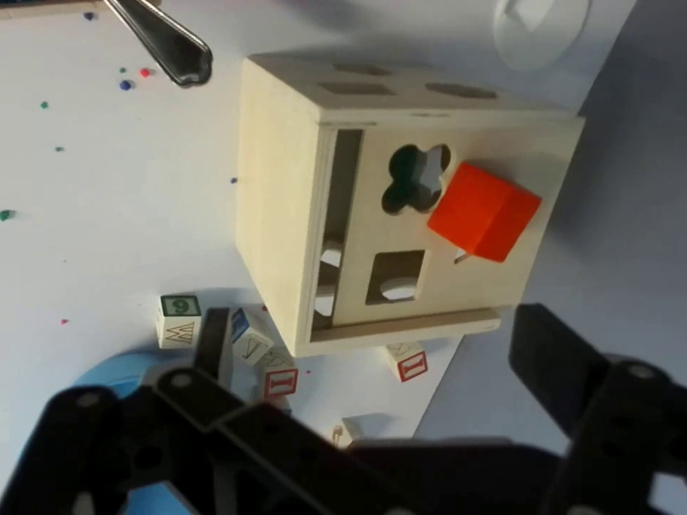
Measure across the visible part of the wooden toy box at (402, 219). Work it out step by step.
True size ~ 20.1 cm
Edges: (236, 198), (543, 238)
Size in the image = sqrt((543 - 236)**2 + (238 - 198)**2) = 310 px
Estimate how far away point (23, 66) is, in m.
0.307
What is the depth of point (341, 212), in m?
0.280
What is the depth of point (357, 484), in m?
0.075
